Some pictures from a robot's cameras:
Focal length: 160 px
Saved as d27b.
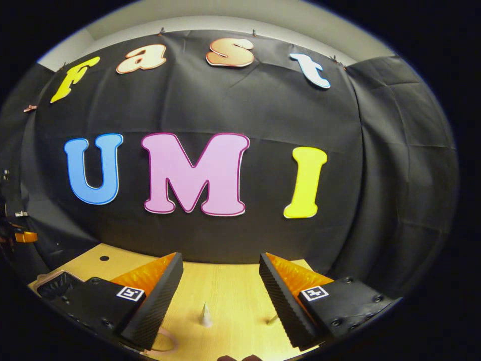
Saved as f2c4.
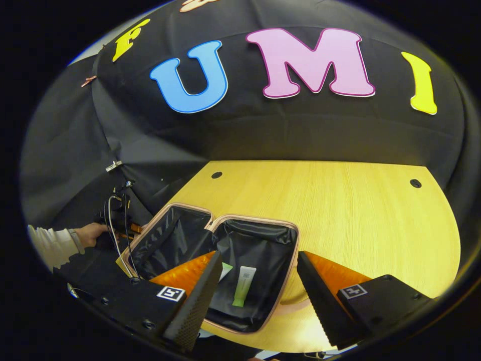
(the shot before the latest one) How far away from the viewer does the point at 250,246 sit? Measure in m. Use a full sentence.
The distance from the camera to the point at 250,246 is 0.623 meters.
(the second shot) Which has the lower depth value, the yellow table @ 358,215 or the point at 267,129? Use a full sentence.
Measured from the camera, the closer of the yellow table @ 358,215 and the point at 267,129 is the yellow table @ 358,215.
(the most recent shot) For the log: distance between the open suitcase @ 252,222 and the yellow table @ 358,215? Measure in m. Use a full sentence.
The distance from the open suitcase @ 252,222 to the yellow table @ 358,215 is 0.323 meters.
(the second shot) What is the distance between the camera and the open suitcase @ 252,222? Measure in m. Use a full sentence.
The estimated depth of the open suitcase @ 252,222 from the camera is 0.338 meters.
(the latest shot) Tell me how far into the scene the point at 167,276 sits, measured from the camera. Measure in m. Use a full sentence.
The distance between the lens and the point at 167,276 is 0.091 meters.
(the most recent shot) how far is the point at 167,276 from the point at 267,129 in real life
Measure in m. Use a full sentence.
A straight line from the point at 267,129 to the point at 167,276 would be 0.603 meters long.
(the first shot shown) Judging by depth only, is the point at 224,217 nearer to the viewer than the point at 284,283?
no
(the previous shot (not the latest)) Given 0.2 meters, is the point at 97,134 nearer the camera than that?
no
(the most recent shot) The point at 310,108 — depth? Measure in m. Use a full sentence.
As far as I can tell, the point at 310,108 is 0.453 meters from the camera.
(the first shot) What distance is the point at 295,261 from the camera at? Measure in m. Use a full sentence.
The camera is separated from the point at 295,261 by 0.685 meters.
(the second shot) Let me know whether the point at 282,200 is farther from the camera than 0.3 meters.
yes
